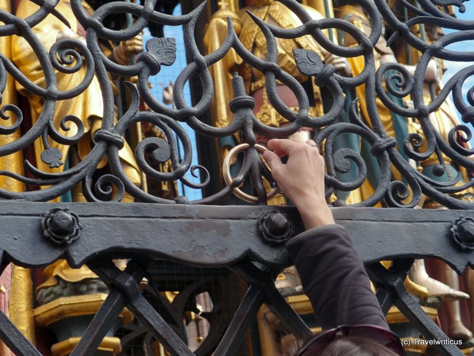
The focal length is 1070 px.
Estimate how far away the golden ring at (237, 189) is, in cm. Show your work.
Edges: (239, 144), (256, 202)
Real size ≈ 14.1 cm
Apparent size = √((256 − 239)² + (202 − 144)²) = 60 px
Depth = focal length × real size ÷ apparent size = 1070 × 14.1 ÷ 60 = 251.4 cm
